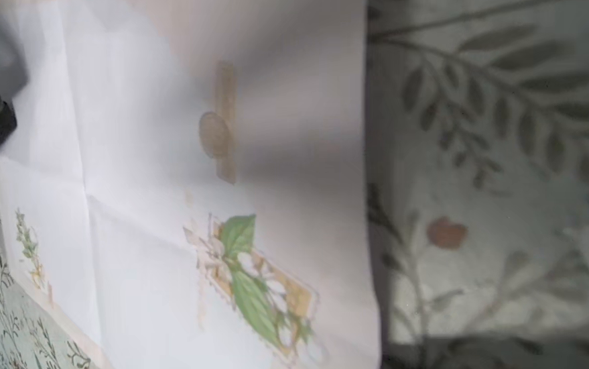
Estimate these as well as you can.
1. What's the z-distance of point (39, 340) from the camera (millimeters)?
I'd estimate 278 mm.
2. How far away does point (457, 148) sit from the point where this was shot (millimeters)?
It's about 84 mm away.
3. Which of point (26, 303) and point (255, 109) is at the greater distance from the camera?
The farther one is point (26, 303).
